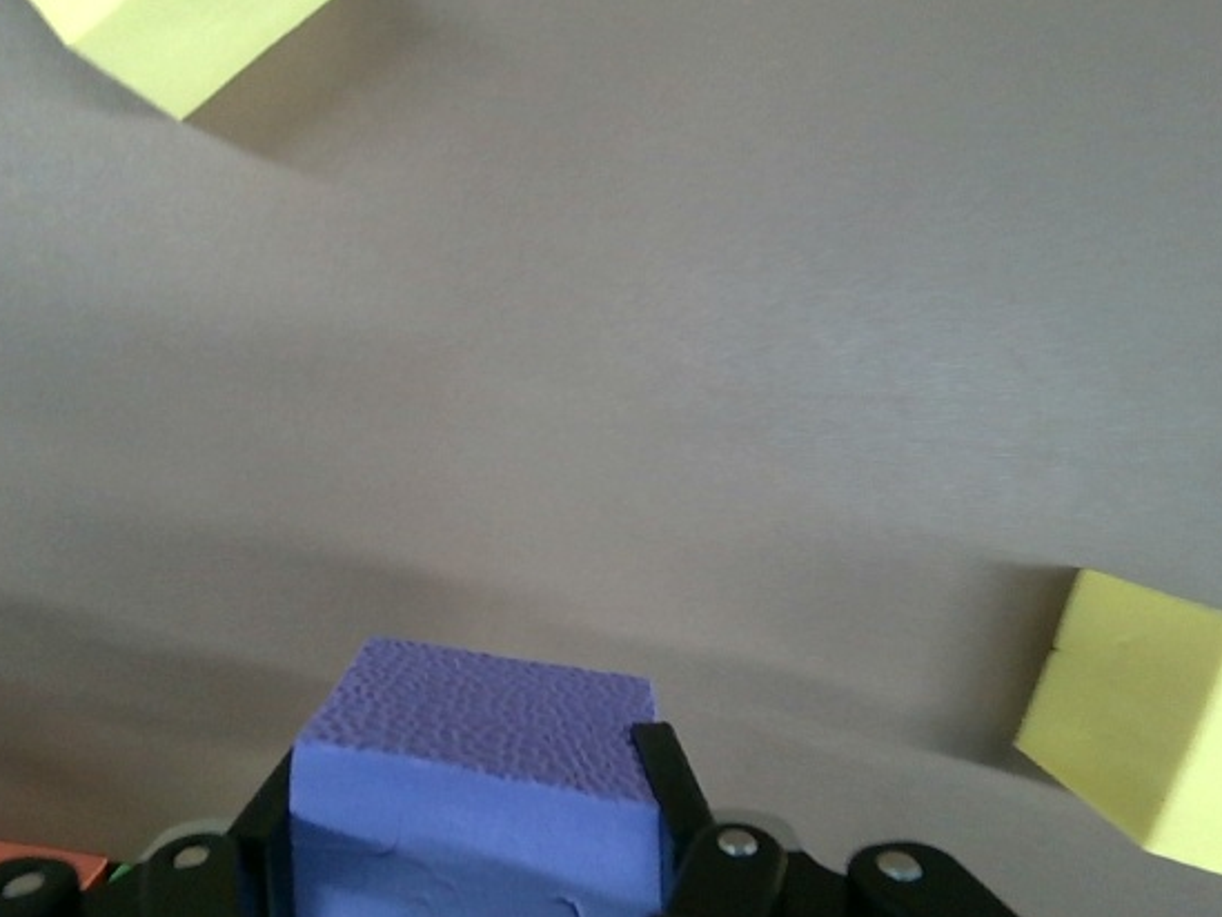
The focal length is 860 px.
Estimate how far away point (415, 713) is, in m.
0.15
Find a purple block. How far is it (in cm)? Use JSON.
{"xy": [477, 811], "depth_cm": 12.8}
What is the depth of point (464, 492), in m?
0.26
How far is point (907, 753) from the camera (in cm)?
27.3
